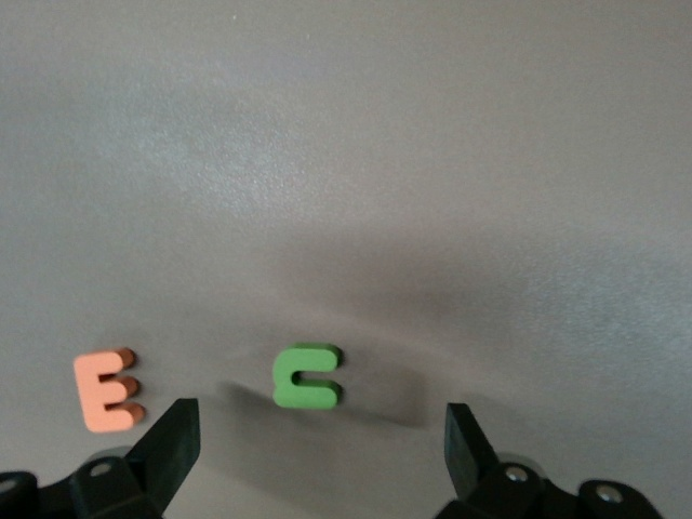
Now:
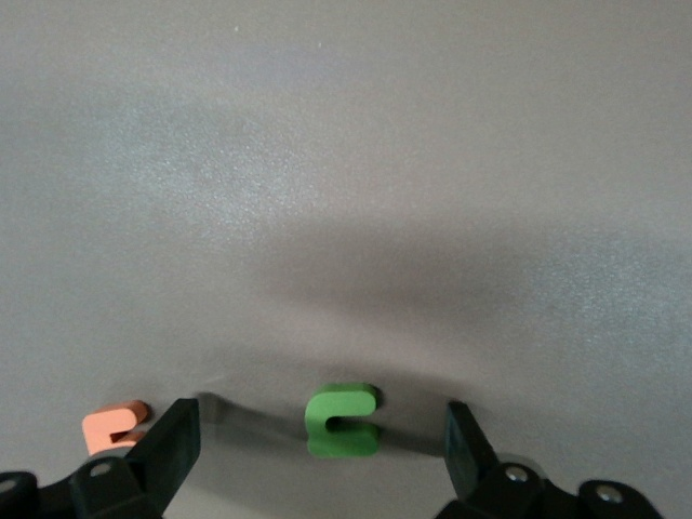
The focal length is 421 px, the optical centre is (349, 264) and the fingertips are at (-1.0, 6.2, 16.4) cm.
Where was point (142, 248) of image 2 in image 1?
[137, 209]
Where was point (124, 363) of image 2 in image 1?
[116, 313]
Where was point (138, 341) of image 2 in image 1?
[129, 293]
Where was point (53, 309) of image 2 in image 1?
[54, 260]
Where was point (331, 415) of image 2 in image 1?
[297, 369]
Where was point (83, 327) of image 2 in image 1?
[80, 277]
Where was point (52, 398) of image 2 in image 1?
[47, 341]
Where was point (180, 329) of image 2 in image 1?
[167, 285]
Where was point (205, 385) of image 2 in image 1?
[187, 336]
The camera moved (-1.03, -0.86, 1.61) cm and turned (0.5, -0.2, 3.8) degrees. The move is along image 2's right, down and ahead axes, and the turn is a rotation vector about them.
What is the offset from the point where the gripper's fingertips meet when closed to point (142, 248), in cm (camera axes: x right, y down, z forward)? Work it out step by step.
In image 1: (137, 209)
Lens distortion: small
With the camera's turn undone = (137, 209) rotated by (-0.5, 0.2, -3.8) degrees = (136, 227)
Shift in y = 227 − 248 = -21 px
Pixels from centre = 227 − 264 = -37 px
Depth = (focal length × move down − pixels from centre × move ahead) ÷ shift = (421 × (-0.86) − (-37) × 1.61) ÷ (-21) = (-362.06 − (-59.57)) ÷ (-21) = -302.49 ÷ (-21) = 14.4 cm
Right of the camera = (x − centre x) × depth ÷ focal length = (142 − 349) × 14.4 ÷ 421 = -7.1 cm
Down from the camera = (y − centre y) × depth ÷ focal length = (248 − 264) × 14.4 ÷ 421 = -0.5 cm
From the fingertips = (right, down, depth) − fingertips = (-7.1, -0.5, 14.4) − (-1.0, 6.2, 16.4) = (-6.1, -6.7, -2.0) cm
Between the fingers? no
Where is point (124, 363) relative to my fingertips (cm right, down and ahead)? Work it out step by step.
In image 1: (116, 313)
Lens distortion: small
With the camera's turn undone = (116, 313) rotated by (-0.5, 0.2, -3.8) degrees = (122, 332)
Shift in y = 332 − 363 = -31 px
Pixels from centre = 332 − 264 = 68 px
Depth = (focal length × move down − pixels from centre × move ahead) ÷ shift = (421 × (-0.86) − 68 × 1.61) ÷ (-31) = (-362.06 − 109.48) ÷ (-31) = -471.54 ÷ (-31) = 15.2 cm
Right of the camera = (x − centre x) × depth ÷ focal length = (124 − 349) × 15.2 ÷ 421 = -8.1 cm
Down from the camera = (y − centre y) × depth ÷ focal length = (363 − 264) × 15.2 ÷ 421 = 3.6 cm
From the fingertips = (right, down, depth) − fingertips = (-8.1, 3.6, 15.2) − (-1.0, 6.2, 16.4) = (-7.1, -2.6, -1.2) cm
Between the fingers? no
